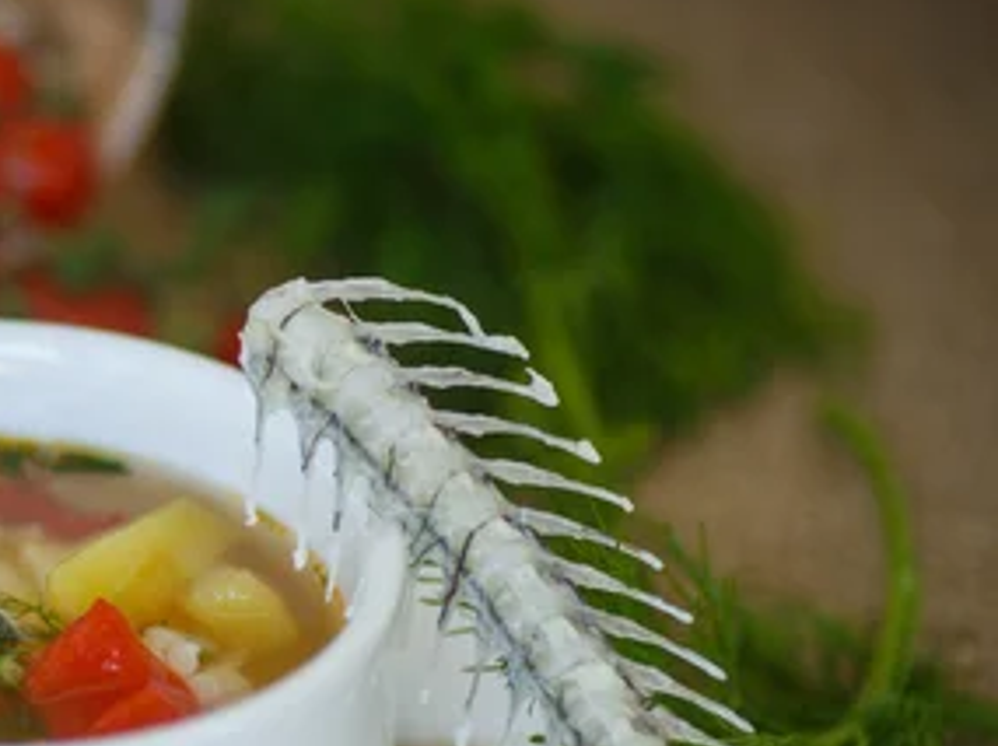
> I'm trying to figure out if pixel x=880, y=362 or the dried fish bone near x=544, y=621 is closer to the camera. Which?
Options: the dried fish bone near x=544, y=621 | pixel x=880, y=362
the dried fish bone near x=544, y=621
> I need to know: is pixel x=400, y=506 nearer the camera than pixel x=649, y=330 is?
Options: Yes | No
Yes
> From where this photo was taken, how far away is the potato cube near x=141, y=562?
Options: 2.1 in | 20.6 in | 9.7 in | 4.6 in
20.6 in
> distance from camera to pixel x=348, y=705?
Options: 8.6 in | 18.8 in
18.8 in
